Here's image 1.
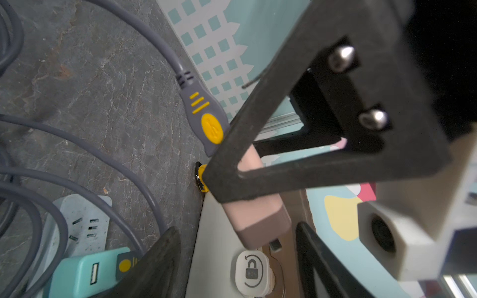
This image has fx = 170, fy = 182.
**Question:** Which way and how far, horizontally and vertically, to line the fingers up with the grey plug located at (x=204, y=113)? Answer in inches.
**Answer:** left: 0.6 inches, up: 2.6 inches

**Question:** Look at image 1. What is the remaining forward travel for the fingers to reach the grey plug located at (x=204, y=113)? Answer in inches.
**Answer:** about 0.5 inches

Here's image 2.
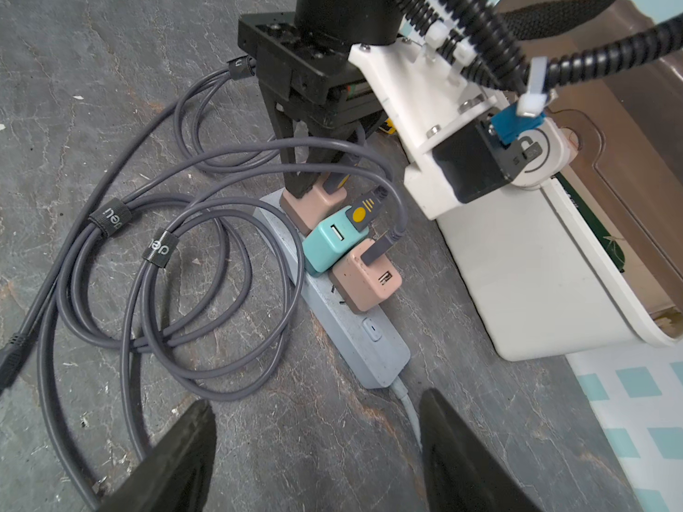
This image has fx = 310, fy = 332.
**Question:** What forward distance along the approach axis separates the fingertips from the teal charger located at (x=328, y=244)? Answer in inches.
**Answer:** about 5.3 inches

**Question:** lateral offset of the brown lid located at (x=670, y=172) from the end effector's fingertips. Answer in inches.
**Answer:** right: 9.7 inches

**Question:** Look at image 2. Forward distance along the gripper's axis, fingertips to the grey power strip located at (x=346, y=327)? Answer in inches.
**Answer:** about 5.1 inches

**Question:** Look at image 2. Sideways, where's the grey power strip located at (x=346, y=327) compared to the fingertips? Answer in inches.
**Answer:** right: 1.0 inches

